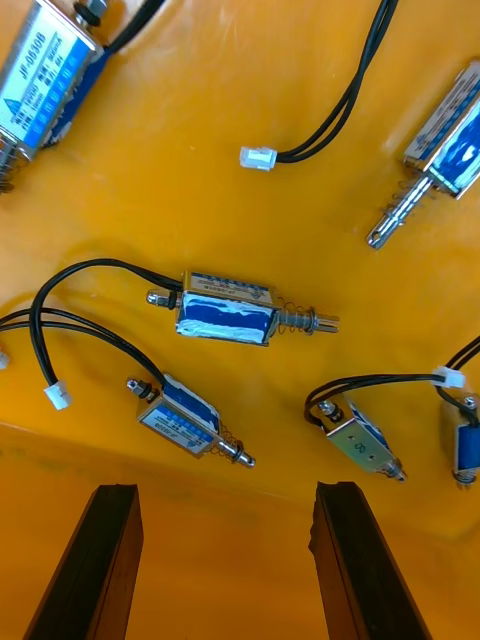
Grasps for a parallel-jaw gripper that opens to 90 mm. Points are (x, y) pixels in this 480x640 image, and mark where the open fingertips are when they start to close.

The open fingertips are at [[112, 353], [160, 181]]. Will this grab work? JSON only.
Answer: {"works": false, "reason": "blocked"}

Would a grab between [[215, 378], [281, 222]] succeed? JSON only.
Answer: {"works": true}

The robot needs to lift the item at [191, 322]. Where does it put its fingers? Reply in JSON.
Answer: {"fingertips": [[226, 355], [264, 252]]}

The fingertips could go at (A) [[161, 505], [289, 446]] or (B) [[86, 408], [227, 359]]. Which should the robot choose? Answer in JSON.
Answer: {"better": "B", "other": "slips"}

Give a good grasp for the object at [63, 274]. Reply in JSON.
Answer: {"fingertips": [[102, 408], [204, 363]]}

